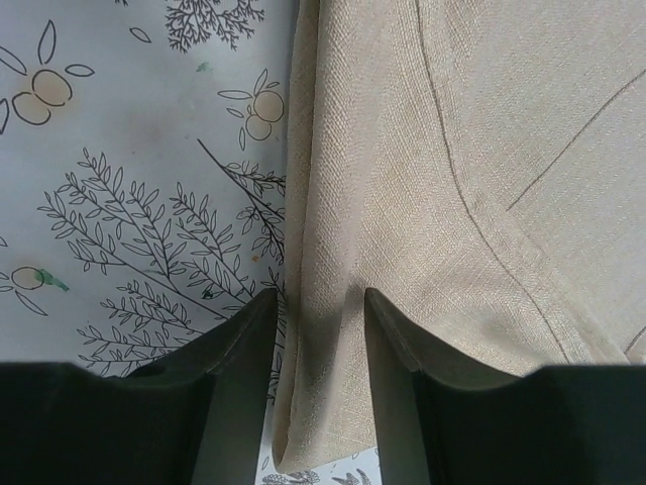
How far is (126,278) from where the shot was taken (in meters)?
0.134

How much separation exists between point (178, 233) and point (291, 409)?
8.1cm

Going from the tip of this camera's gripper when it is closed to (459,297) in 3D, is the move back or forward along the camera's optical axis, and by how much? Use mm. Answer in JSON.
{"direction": "forward", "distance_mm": 22}

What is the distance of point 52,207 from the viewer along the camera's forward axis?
0.391 ft

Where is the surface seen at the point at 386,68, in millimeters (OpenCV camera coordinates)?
(21, -59, 130)

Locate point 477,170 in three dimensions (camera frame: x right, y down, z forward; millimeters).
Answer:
(64, -32, 163)

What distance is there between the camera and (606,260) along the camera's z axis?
0.700ft

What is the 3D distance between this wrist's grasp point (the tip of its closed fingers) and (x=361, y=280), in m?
0.019

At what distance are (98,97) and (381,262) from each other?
109mm

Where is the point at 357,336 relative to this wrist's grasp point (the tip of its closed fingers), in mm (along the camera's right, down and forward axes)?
(16, 19, 19)

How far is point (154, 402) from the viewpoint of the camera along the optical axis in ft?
0.149

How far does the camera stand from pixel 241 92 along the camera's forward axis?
0.125 meters

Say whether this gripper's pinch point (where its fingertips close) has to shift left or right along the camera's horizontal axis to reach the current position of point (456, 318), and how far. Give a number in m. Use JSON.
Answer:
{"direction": "right", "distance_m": 0.061}

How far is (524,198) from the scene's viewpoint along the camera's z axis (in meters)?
0.178

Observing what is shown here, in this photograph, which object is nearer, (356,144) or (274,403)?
(356,144)

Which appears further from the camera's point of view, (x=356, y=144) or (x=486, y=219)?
(x=486, y=219)

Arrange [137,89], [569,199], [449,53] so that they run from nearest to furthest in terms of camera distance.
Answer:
[137,89], [449,53], [569,199]

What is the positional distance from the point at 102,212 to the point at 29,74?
41 millimetres

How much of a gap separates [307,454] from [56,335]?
0.104 m

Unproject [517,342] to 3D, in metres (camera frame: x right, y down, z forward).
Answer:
(0.091, 0.045, 0.185)

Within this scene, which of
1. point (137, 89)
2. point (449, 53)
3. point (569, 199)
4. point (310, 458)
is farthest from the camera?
point (569, 199)

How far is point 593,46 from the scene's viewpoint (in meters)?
0.161

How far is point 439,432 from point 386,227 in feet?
0.338

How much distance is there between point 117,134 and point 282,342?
9.7 cm

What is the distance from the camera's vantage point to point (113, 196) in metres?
0.124

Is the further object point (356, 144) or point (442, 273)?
point (442, 273)

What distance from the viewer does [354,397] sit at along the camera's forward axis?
0.588ft
